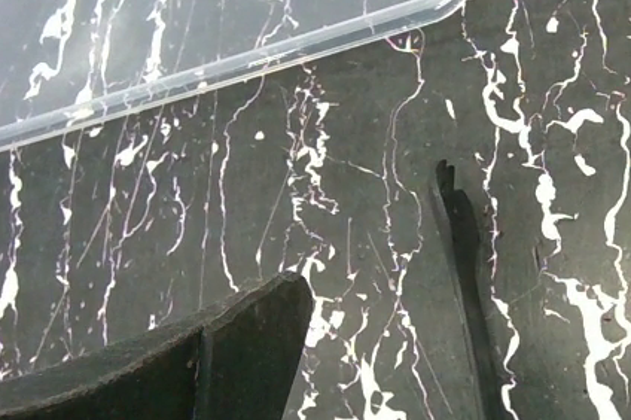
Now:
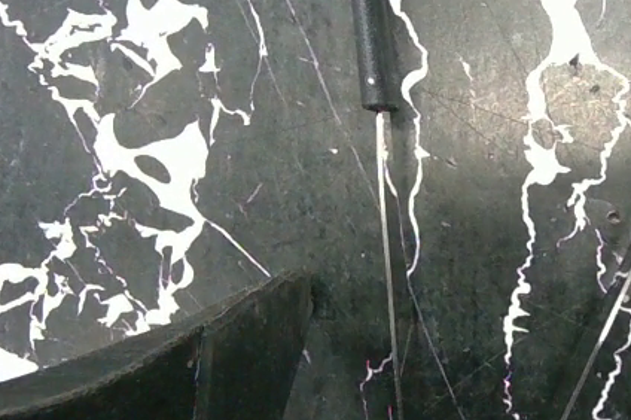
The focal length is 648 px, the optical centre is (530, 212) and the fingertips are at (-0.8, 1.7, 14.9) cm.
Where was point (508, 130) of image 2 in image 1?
out of view
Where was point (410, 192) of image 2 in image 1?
out of view
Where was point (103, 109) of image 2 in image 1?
out of view
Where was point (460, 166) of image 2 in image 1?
out of view
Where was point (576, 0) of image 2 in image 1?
[611, 396]
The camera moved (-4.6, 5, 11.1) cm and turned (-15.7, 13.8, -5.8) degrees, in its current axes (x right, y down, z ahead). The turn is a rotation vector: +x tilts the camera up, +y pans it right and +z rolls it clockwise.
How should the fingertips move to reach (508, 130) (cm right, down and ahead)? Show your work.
In image 1: out of view, so can't triangulate
Depth by eye ~ 15.2 cm
Right of the camera = (x - centre x) * depth / focal length = (508 - 530) * 15.2 / 648 = -0.5 cm
Down from the camera = (y - centre y) * depth / focal length = (130 - 212) * 15.2 / 648 = -1.9 cm
Offset = (right, down, depth) - fingertips = (-0.5, -1.9, 15.2) - (-0.8, 1.7, 14.9) = (0.3, -3.6, 0.3) cm
If I closed now, would that point be between the fingertips? no
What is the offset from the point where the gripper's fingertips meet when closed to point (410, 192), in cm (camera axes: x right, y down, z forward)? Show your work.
In image 1: out of view, so can't triangulate
Depth by eye ~ 15.3 cm
Right of the camera = (x - centre x) * depth / focal length = (410 - 530) * 15.3 / 648 = -2.8 cm
Down from the camera = (y - centre y) * depth / focal length = (192 - 212) * 15.3 / 648 = -0.5 cm
Offset = (right, down, depth) - fingertips = (-2.8, -0.5, 15.3) - (-0.8, 1.7, 14.9) = (-2.0, -2.2, 0.4) cm
If I closed now, would that point be between the fingertips? no
